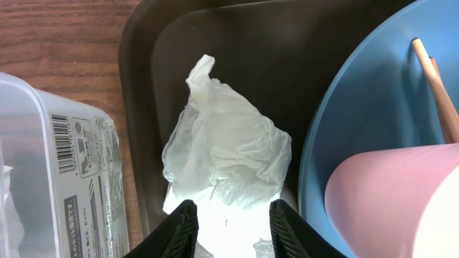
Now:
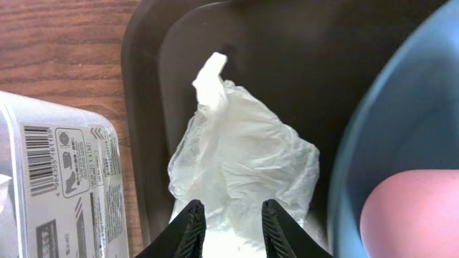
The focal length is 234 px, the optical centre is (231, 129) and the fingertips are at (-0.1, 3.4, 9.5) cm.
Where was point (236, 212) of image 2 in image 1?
[223, 190]
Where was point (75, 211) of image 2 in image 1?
[89, 190]
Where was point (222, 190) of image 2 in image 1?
[211, 173]
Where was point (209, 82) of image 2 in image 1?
[200, 80]
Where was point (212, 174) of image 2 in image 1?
[202, 159]
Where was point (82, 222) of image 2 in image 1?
[94, 200]
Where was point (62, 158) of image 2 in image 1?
[77, 144]
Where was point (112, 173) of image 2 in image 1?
[113, 160]
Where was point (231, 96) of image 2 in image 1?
[217, 92]
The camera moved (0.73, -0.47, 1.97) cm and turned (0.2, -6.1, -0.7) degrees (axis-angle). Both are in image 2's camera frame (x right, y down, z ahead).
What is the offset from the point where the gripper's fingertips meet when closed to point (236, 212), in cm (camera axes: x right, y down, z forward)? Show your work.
Match in image 1: (223, 190)
Lens distortion: small
Without the rotation = (223, 190) rotated by (-0.2, 6.1, 0.7) degrees = (247, 191)
Disparity in y = 191 - 212 = -21 px
Pixels from centre = 191 - 129 = 62 px
Depth = (focal length × move down - pixels from centre × move ahead) / disparity = (234 × (-0.47) - 62 × 1.97) / (-21) = (-109.98 - 122.14) / (-21) = -232.12 / (-21) = 11.1 cm
Right of the camera = (x - centre x) × depth / focal length = (236 - 231) × 11.1 / 234 = 0.2 cm
Down from the camera = (y - centre y) × depth / focal length = (212 - 129) × 11.1 / 234 = 3.9 cm
From the fingertips = (right, down, depth) - fingertips = (0.2, 3.9, 11.1) - (-0.1, 3.4, 9.5) = (0.3, 0.5, 1.6) cm
Between the fingers? maybe
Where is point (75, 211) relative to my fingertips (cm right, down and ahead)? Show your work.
Match in image 1: (89, 190)
Lens distortion: small
Without the rotation = (89, 190) rotated by (-0.2, 6.1, 0.7) degrees = (120, 186)
Disparity in x = 120 - 75 = 45 px
Pixels from centre = 120 - 231 = -111 px
Depth = (focal length × move right - pixels from centre × move ahead) / disparity = (234 × 0.73 - (-111) × 1.97) / 45 = (170.82 - (-218.67)) / 45 = 389.49 / 45 = 8.7 cm
Right of the camera = (x - centre x) × depth / focal length = (75 - 231) × 8.7 / 234 = -5.8 cm
Down from the camera = (y - centre y) × depth / focal length = (211 - 129) × 8.7 / 234 = 3.0 cm
From the fingertips = (right, down, depth) - fingertips = (-5.8, 3.0, 8.7) - (-0.1, 3.4, 9.5) = (-5.7, -0.4, -0.8) cm
Between the fingers? no
